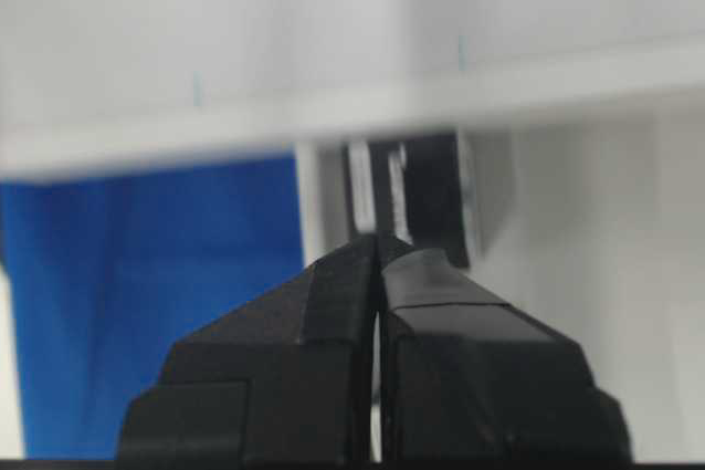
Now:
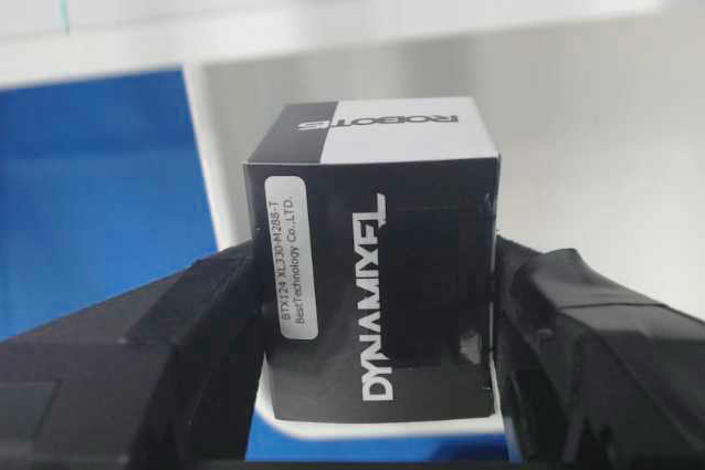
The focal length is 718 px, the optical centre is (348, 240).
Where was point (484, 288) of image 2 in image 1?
moved
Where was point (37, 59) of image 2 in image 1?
[167, 125]
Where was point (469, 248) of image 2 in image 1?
moved
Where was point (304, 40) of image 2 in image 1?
[416, 107]
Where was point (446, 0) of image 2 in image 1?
[559, 70]
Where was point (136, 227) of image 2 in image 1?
hidden
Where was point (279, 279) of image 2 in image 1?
moved
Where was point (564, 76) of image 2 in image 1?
[683, 193]
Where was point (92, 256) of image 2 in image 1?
hidden
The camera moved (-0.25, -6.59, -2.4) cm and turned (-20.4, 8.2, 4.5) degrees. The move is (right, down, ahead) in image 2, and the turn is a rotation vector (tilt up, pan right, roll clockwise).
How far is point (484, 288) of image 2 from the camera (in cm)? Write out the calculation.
Same point in image 1: it moved, so can't triangulate
Estimated depth ~ 13.2 cm
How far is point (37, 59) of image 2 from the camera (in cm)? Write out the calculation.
Same point in image 1: (167, 125)
Lens distortion: small
Without the rotation = (167, 125) rotated by (20.4, -8.2, -4.5) degrees = (-3, -158)
Disparity in y = -158 - 59 = -217 px
Pixels from centre = -158 - 240 = -398 px
Depth = (focal length * move down - pixels from centre * move ahead) / disparity = (718 * (-6.59) - (-398) * (-2.4)) / (-217) = (-4731.62 - 955.2) / (-217) = -5686.82 / (-217) = 26.2 cm
